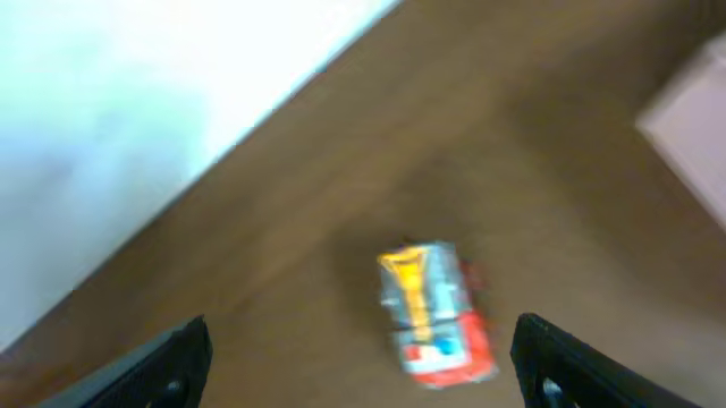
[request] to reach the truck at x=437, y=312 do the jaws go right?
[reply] yes
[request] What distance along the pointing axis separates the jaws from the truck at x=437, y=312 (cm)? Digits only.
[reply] 11.2
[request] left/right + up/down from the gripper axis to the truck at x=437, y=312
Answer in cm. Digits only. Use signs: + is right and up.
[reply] [4.8, -9.4]
